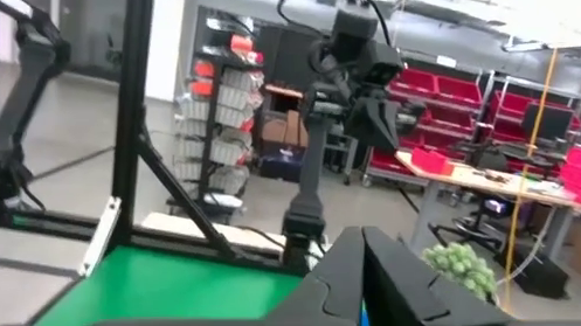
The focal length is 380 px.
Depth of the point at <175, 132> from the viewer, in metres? Approx. 2.875 m.
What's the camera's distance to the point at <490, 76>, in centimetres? Approx. 436.3 cm.
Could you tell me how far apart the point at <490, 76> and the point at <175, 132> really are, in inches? Approx. 143.2 in.
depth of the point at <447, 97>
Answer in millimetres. Approx. 4161 mm.
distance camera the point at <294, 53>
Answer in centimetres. Approx. 418.5 cm.
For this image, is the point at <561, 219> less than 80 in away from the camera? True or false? False.
